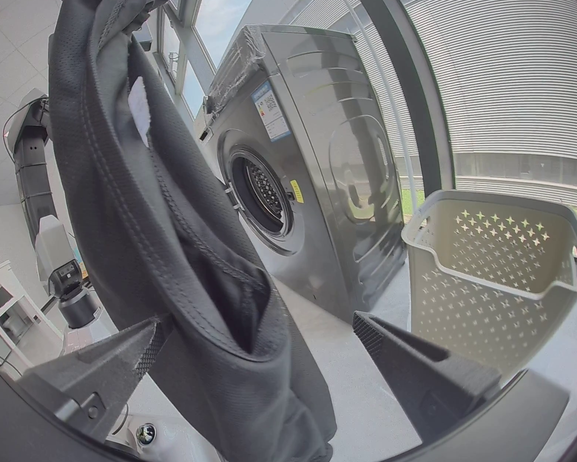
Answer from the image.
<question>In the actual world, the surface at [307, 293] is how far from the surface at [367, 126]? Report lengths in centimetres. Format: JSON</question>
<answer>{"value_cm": 61.7}</answer>
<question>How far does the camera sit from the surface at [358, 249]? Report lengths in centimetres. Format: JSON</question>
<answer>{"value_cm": 51.5}</answer>
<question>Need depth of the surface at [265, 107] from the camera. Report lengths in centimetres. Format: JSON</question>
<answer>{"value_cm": 34.8}</answer>
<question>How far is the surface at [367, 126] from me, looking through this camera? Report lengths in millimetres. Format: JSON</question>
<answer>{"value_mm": 467}</answer>
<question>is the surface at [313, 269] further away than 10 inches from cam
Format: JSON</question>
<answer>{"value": true}</answer>
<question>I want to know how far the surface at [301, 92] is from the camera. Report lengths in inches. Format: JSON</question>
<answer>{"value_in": 13.1}</answer>
